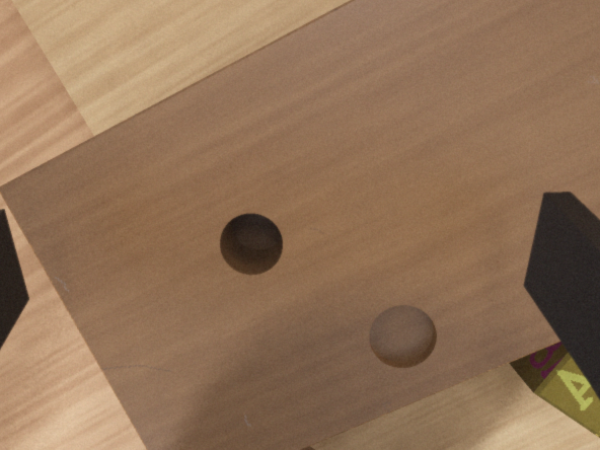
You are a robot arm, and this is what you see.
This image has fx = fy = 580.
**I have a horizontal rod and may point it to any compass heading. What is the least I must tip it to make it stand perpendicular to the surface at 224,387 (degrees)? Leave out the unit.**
90

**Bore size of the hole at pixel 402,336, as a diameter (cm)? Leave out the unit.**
1.4

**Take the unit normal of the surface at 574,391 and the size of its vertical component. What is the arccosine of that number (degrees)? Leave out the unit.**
0

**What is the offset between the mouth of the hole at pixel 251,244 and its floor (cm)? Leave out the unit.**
2.1

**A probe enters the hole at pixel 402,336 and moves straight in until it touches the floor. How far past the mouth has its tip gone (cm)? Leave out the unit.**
0.3

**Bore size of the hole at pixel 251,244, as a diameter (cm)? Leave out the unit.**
1.3

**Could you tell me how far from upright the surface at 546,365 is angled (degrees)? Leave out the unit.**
0

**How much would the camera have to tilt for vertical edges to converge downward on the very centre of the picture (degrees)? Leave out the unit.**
12

